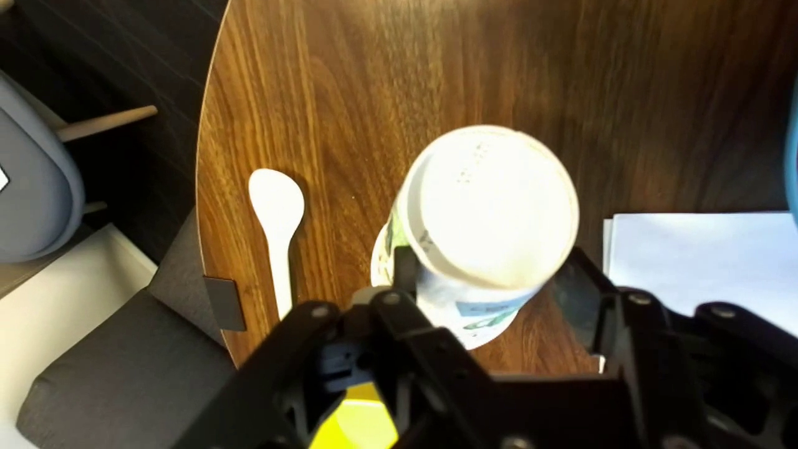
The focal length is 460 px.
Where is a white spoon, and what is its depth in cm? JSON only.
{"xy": [275, 194], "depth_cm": 29.1}
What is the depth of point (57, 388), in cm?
116.1
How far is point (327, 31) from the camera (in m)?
0.25
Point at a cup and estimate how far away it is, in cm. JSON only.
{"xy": [483, 219], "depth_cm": 15.8}
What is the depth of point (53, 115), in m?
1.35
